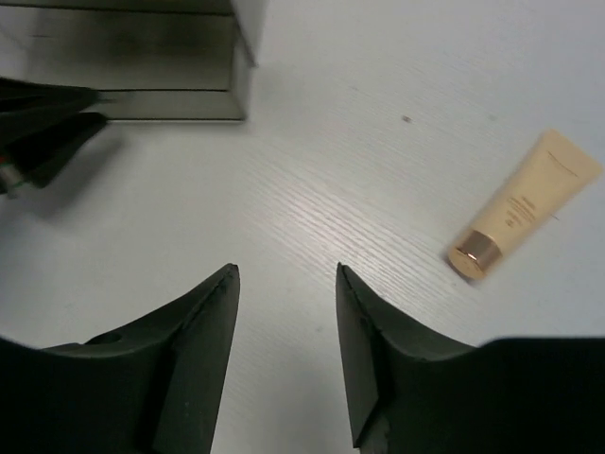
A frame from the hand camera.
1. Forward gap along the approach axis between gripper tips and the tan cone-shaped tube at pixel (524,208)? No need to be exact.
It's 4 inches.
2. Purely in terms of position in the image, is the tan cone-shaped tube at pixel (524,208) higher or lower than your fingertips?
In the image, the tan cone-shaped tube at pixel (524,208) appears higher than the fingertips.
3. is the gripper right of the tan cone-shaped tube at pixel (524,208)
No.
